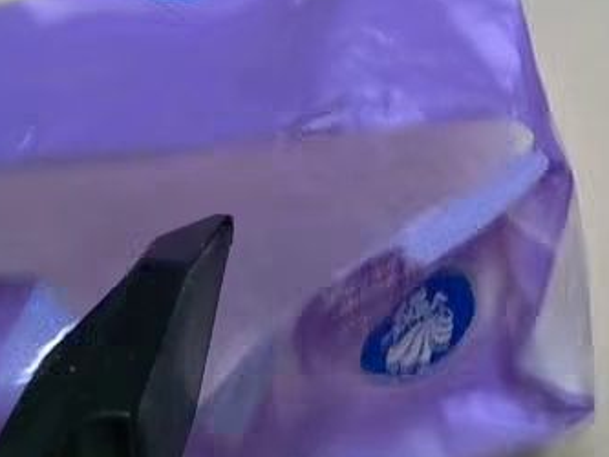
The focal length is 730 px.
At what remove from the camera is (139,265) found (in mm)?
93

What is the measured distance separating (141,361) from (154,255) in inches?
0.80

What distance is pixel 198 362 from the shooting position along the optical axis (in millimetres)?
97

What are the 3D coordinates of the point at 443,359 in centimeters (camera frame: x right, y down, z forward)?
(2.6, 2.4, 13.3)

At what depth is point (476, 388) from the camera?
0.441ft

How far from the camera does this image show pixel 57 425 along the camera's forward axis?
7.1cm

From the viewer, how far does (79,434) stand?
71 millimetres

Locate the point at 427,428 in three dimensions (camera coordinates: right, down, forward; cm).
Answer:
(2.3, 3.7, 13.4)

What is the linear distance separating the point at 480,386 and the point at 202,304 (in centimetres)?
6.3

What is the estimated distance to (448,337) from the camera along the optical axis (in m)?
0.13

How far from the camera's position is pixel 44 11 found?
13.9 centimetres

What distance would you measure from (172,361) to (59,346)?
12 mm

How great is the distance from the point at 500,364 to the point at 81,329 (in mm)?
82

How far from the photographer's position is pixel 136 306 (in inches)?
3.35

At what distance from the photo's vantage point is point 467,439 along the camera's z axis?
132 millimetres

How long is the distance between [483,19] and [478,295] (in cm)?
5.0

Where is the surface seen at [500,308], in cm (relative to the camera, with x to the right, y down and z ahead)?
(3.6, 1.5, 13.2)
